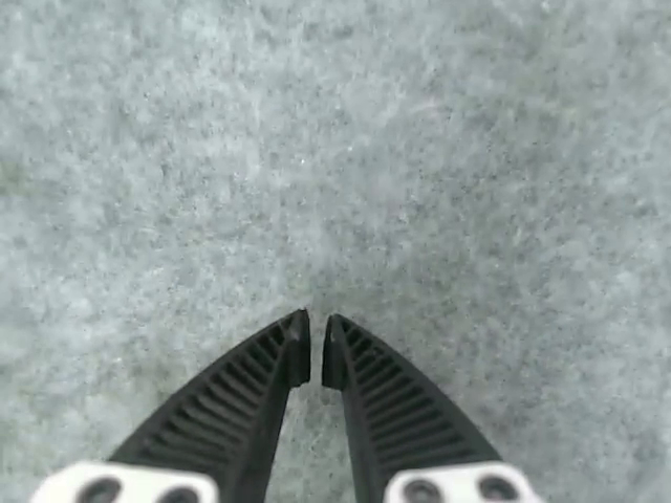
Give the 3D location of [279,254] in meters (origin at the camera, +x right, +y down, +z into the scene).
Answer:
(-0.020, 0.001, 0.140)

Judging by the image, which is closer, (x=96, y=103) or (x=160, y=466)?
(x=160, y=466)

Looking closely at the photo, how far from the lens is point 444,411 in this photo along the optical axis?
9.4 centimetres

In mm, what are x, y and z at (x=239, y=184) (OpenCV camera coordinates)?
(-32, -20, 142)

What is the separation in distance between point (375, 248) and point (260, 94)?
0.06 meters

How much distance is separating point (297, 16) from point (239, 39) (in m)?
0.02

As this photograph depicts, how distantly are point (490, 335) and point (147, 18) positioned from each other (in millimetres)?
143

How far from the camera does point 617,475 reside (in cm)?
13.7

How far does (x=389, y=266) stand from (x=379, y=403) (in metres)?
0.05

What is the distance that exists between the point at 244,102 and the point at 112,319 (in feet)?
0.25

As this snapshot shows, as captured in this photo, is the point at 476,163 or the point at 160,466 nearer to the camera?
the point at 160,466

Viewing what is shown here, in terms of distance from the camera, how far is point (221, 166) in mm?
143

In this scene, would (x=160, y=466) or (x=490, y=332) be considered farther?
(x=490, y=332)

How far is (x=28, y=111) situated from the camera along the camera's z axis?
0.14 m

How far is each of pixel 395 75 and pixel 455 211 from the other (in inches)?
1.81

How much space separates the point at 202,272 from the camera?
13.9cm

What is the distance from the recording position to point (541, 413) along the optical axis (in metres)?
0.14

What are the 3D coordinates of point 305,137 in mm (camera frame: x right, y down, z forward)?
(-12, -35, 144)

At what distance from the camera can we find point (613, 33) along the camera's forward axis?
14.9 cm

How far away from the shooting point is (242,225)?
0.14 meters

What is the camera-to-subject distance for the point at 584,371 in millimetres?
139
